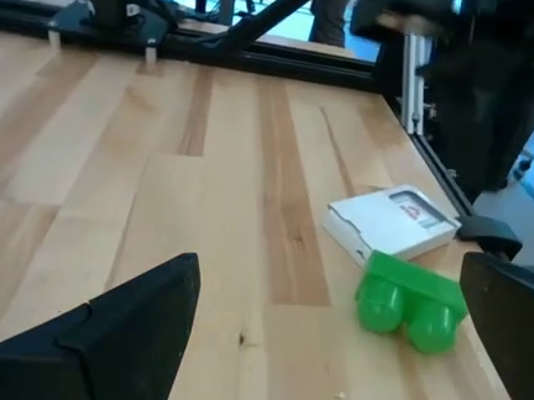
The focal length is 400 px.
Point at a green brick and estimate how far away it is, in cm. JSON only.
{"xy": [411, 304], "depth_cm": 23.5}
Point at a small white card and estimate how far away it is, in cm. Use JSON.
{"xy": [392, 222], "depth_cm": 29.6}
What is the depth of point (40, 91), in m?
0.38
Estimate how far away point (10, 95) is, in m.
0.36
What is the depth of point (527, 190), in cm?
223.5
